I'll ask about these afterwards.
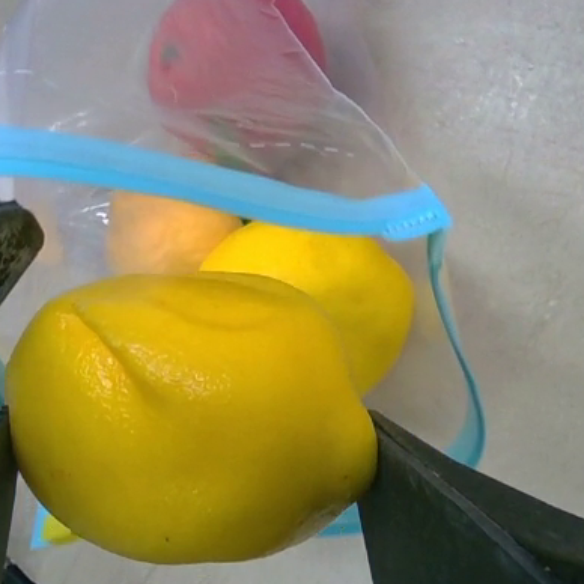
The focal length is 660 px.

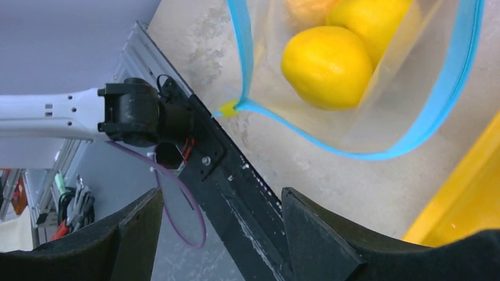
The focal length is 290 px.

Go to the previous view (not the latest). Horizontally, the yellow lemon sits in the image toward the left.
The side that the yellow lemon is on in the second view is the right.
